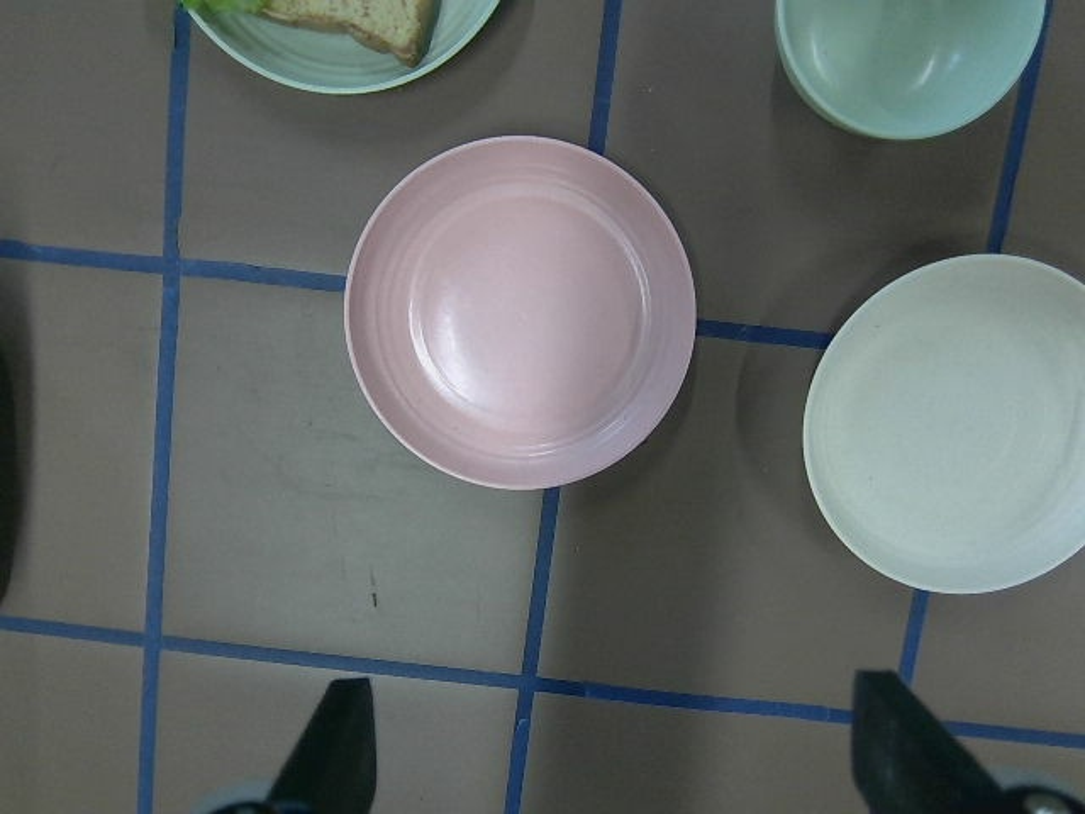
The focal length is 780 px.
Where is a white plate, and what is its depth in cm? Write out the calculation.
Position in the image: (951, 426)
Edge pixels: (944, 260), (944, 592)
Apparent span = 592 − 260 = 332 px
True span ≈ 19.8 cm
Depth = focal length × true span / apparent span = 780 × 19.8 / 332 = 46.5 cm
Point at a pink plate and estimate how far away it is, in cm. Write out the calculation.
Position in the image: (519, 311)
Edge pixels: (520, 136), (520, 490)
Apparent span = 490 − 136 = 354 px
True span ≈ 20.6 cm
Depth = focal length × true span / apparent span = 780 × 20.6 / 354 = 45.4 cm
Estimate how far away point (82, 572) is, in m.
0.497
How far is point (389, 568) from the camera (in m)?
0.498
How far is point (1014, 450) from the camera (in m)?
0.479
